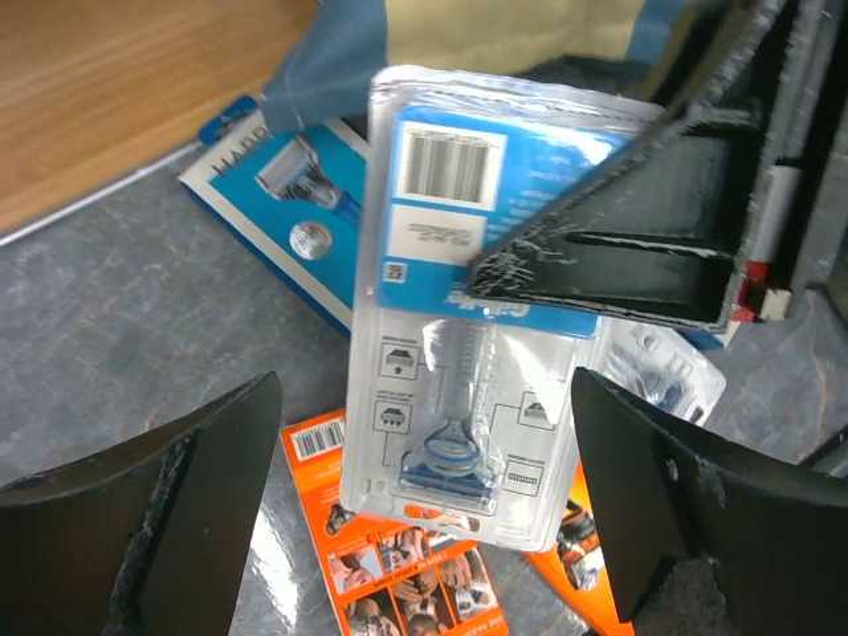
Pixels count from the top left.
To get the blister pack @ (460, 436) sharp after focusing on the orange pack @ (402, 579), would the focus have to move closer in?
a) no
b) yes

b

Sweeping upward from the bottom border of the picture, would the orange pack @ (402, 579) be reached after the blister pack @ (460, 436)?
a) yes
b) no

b

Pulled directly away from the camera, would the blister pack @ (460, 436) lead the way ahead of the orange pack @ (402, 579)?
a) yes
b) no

b

